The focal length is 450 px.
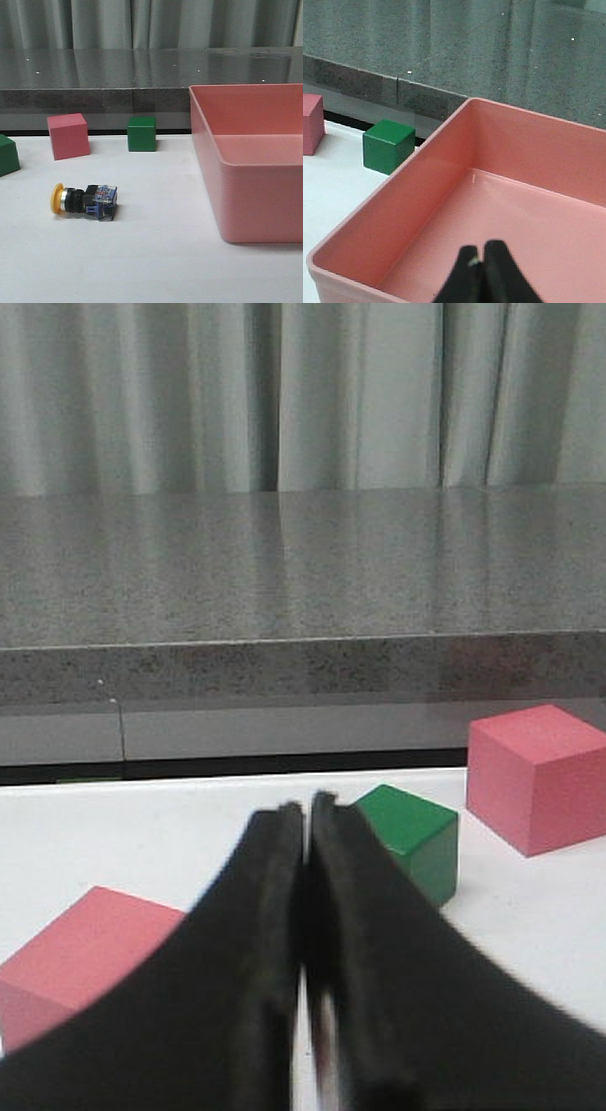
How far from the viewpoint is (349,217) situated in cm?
35.0

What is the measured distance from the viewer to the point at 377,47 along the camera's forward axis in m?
0.697

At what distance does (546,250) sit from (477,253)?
0.388 metres

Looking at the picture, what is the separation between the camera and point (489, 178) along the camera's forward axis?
1.907ft

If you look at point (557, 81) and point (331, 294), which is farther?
point (557, 81)

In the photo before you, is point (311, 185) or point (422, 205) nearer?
point (422, 205)

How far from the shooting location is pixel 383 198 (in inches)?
15.32

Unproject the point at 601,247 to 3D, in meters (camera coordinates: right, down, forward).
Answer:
(0.160, 0.105, 0.487)

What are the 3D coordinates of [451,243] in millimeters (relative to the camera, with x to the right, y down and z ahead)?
(-3, 96, 470)

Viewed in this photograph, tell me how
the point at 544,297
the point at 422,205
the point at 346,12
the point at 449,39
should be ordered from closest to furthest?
the point at 544,297 → the point at 422,205 → the point at 449,39 → the point at 346,12

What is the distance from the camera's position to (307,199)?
527 mm

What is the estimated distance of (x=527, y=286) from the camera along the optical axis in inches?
3.51

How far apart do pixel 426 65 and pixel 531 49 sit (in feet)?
0.711

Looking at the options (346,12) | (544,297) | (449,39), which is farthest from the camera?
(346,12)

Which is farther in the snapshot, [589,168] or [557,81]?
[557,81]

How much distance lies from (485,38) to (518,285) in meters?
0.750

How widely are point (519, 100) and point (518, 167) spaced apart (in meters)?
0.088

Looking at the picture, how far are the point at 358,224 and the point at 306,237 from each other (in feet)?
0.459

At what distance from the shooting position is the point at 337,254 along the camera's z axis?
342mm

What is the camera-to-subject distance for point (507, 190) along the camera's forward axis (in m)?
0.562

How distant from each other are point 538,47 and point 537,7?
301mm

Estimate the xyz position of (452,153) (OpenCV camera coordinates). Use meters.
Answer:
(-0.002, 0.002, 0.521)

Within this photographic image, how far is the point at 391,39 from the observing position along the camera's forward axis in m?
0.734
